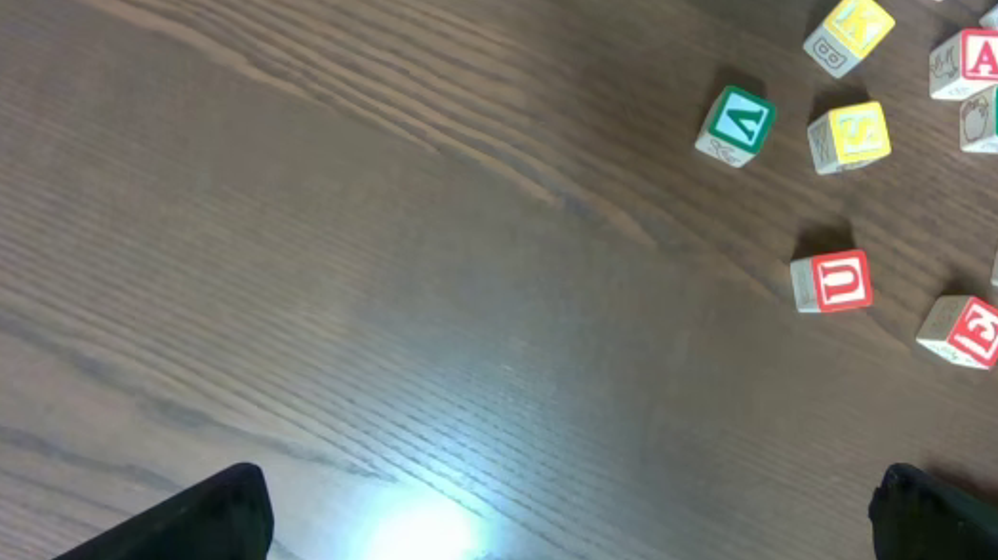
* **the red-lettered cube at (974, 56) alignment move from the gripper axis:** right: 22.4 cm; up: 3.6 cm
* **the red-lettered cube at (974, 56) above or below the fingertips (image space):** above
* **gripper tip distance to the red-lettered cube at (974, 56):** 36.6 cm
